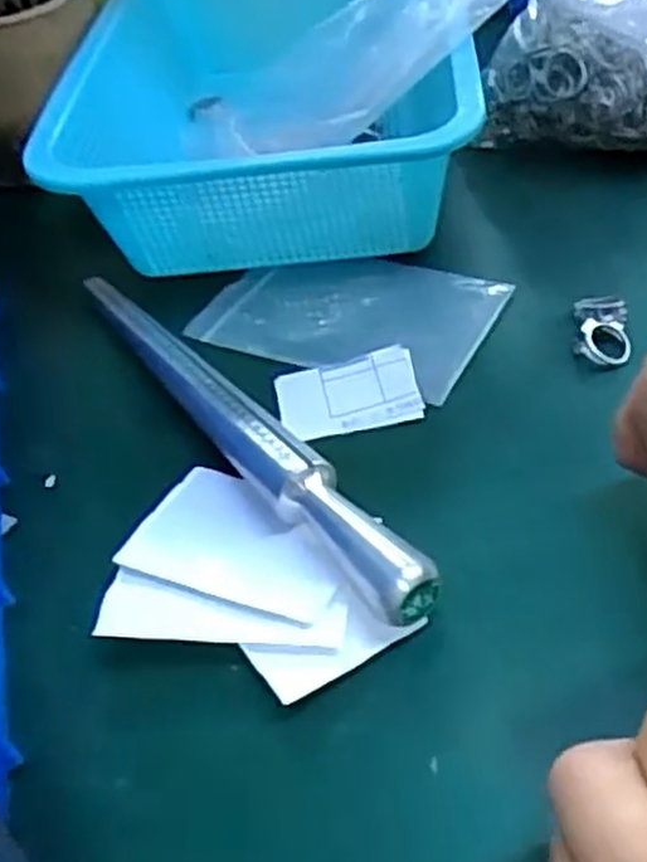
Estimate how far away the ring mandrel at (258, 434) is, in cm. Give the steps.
Opposite edges: (86, 279), (428, 614)
True span ≈ 18.0 cm
Span in the image = √((428 − 86)² + (614 − 279)²) = 479 px
Focal length ≈ 910 px
Depth = focal length × true span ÷ span in the image = 910 × 18.0 ÷ 479 = 34.2 cm
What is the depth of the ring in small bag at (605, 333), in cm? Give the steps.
Opposite edges: (602, 297), (602, 369)
True span ≈ 3.0 cm
Span in the image = 369 − 297 = 72 px
Depth = focal length × true span ÷ span in the image = 910 × 3.0 ÷ 72 = 37.9 cm
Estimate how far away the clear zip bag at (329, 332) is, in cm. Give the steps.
Opposite edges: (184, 335), (513, 287)
True span ≈ 14.6 cm
Span in the image = √((513 − 184)² + (335 − 287)²) = 332 px
Depth = focal length × true span ÷ span in the image = 910 × 14.6 ÷ 332 = 40.0 cm
